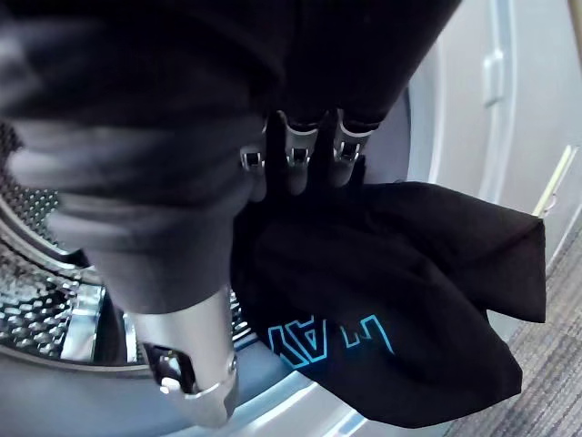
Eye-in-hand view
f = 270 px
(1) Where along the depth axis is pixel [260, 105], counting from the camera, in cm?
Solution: Roughly 6.3cm.
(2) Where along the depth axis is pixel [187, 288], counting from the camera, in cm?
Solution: Roughly 7.2cm.
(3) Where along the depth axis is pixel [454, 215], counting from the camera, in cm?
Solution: Roughly 21.0cm.
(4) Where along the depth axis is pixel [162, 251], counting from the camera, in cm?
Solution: Roughly 6.3cm.
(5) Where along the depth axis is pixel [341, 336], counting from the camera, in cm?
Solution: Roughly 25.0cm.
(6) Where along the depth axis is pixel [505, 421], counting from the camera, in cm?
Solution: Roughly 32.6cm.
